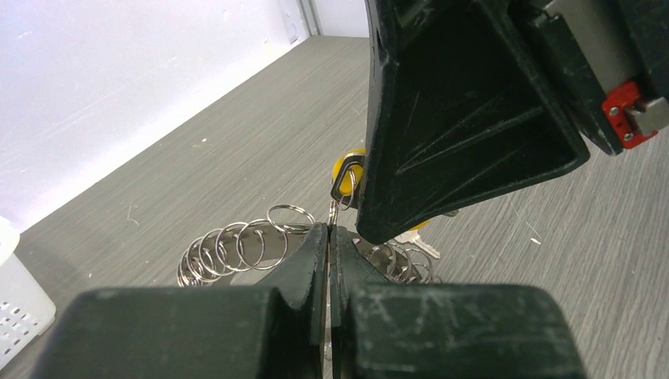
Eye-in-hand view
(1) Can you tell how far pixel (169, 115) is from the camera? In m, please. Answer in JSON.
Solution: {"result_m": 0.642}
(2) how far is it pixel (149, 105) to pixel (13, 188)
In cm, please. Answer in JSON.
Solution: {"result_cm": 23.9}
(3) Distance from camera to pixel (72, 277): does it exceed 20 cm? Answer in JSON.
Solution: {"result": true}
